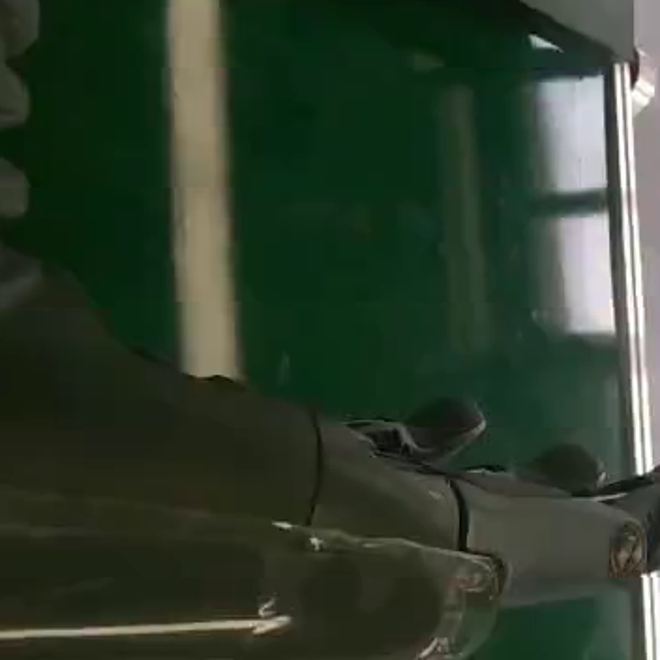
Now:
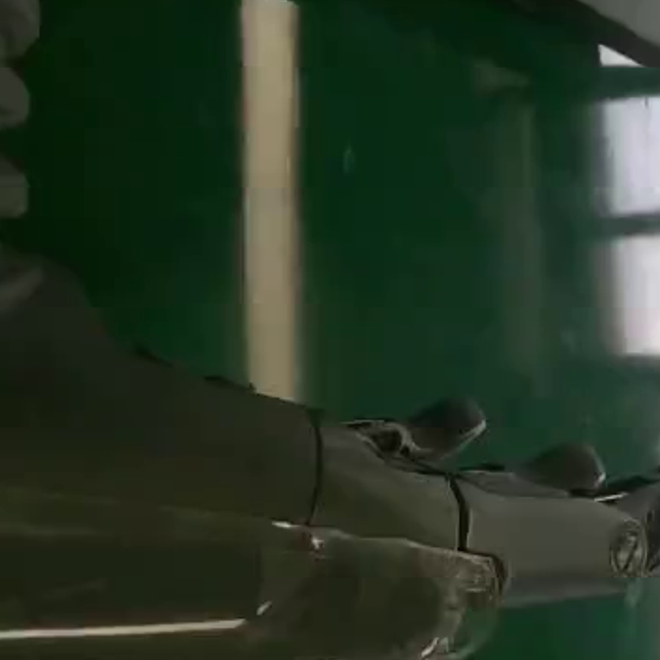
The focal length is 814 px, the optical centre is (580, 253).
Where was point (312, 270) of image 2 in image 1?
[248, 261]
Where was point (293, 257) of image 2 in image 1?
[229, 249]
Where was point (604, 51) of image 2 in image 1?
[534, 40]
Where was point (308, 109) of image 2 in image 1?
[239, 103]
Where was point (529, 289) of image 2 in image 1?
[466, 273]
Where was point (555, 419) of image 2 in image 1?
[495, 397]
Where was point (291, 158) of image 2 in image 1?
[224, 152]
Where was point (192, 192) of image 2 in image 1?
[124, 188]
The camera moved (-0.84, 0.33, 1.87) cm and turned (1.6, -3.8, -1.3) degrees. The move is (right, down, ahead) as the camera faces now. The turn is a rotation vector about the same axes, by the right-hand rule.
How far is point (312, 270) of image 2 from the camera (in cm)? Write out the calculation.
Same point in image 1: (248, 261)
Lens distortion: small
Corrected for the turn = (248, 261) rotated by (-1.6, 3.8, 1.3) degrees = (309, 277)
Parallax in y = 277 - 270 = 7 px, too small to triangulate
Depth ~ 40.1 cm
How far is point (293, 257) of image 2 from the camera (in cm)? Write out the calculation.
Same point in image 1: (229, 249)
Lens distortion: small
Corrected for the turn = (229, 249) rotated by (-1.6, 3.8, 1.3) degrees = (291, 264)
Parallax in y = 264 - 257 = 7 px, too small to triangulate
Depth ~ 39.0 cm
